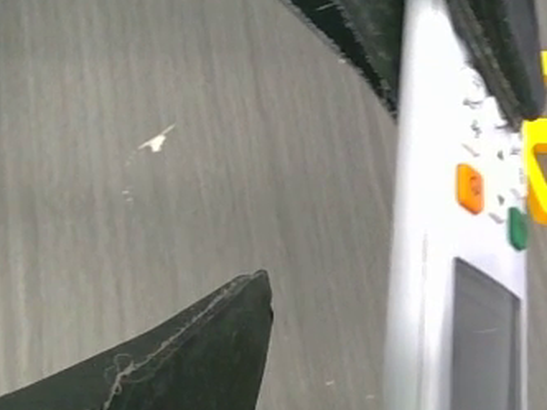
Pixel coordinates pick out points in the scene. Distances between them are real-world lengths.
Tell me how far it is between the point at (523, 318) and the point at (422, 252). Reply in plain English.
As the crow flies, the point at (523, 318) to the point at (422, 252) is 38 millimeters.
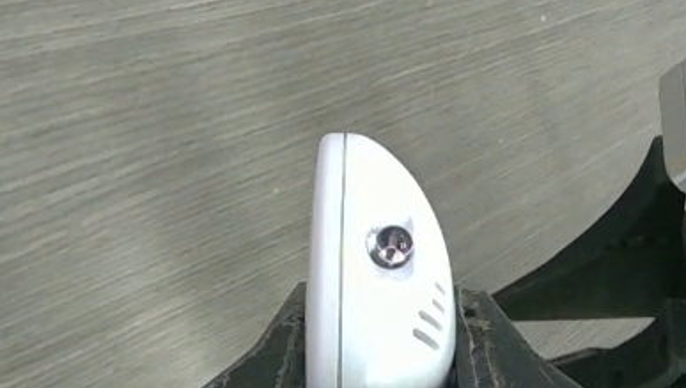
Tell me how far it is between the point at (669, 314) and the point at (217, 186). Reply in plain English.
As the crow flies, the point at (669, 314) to the point at (217, 186) is 171 millimeters.
